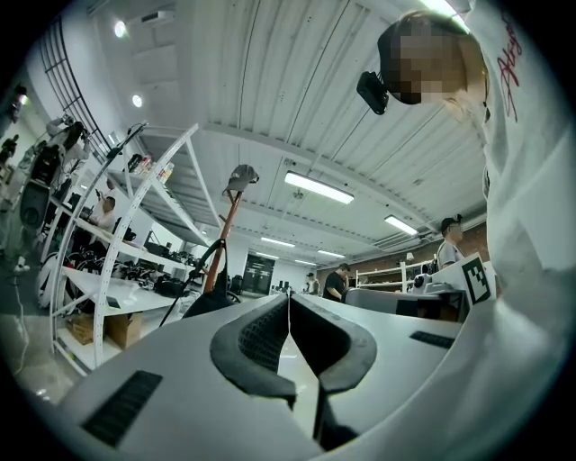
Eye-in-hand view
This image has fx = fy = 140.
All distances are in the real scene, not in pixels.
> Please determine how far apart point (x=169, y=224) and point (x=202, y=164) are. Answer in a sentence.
Taking depth into account, point (x=169, y=224) and point (x=202, y=164) are 1.63 metres apart.
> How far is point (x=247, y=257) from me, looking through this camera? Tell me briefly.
The depth of point (x=247, y=257) is 5.27 metres.
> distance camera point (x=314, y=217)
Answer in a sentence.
From where the picture was taken, point (x=314, y=217) is about 3.57 metres away.
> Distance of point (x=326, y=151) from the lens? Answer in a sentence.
In this image, the depth of point (x=326, y=151) is roughly 1.81 metres.
